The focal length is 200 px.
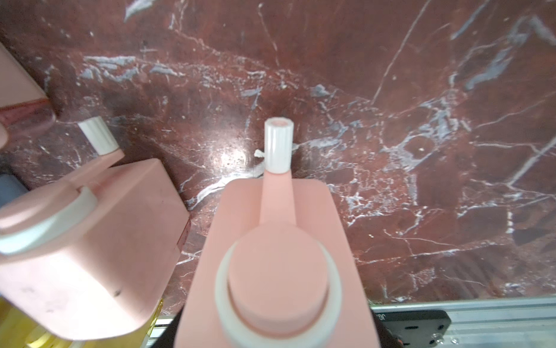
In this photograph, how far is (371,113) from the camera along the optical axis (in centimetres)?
13.1

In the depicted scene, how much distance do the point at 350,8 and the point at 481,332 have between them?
395 millimetres

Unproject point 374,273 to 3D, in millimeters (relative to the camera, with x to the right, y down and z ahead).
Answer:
(101, 97, 214)

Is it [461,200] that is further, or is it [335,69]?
[461,200]

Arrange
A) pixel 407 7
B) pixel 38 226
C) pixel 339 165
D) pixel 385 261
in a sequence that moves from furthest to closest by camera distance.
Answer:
1. pixel 385 261
2. pixel 339 165
3. pixel 407 7
4. pixel 38 226

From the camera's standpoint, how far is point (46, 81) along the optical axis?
0.381 ft

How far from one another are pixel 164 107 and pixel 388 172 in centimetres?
16.3

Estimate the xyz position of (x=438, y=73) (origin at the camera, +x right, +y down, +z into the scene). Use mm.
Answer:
(95, -55, 120)

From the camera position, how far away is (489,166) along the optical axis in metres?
0.152

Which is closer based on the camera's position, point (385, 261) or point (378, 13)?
point (378, 13)

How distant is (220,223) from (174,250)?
0.261 ft

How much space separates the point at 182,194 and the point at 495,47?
22.0 centimetres

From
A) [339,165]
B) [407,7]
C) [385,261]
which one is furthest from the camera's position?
[385,261]

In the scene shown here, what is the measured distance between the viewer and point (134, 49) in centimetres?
10.9

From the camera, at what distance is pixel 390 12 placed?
105mm

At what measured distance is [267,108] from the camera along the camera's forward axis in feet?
0.418

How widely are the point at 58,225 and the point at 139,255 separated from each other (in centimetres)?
3.6

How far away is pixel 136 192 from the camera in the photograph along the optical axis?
0.114 metres

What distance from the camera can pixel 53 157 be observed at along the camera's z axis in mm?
141

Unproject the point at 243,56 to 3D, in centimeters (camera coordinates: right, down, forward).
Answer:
(-2.0, -6.2, 11.3)

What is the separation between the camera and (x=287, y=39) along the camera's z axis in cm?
10.9

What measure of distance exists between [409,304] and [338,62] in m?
0.271
